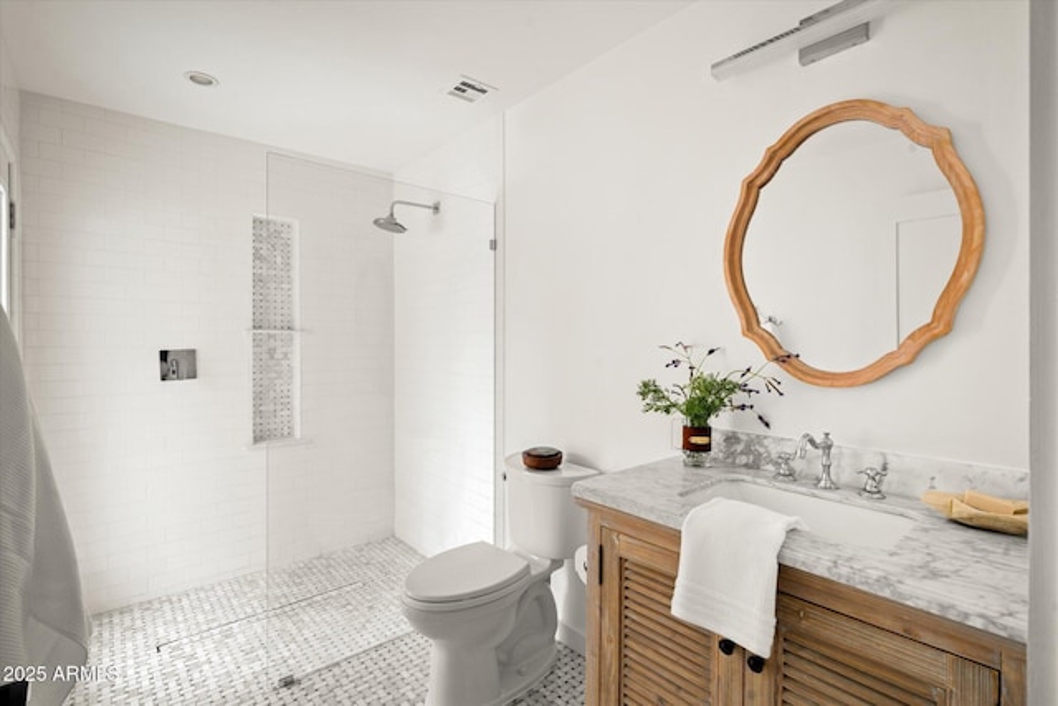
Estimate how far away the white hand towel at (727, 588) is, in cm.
111.5
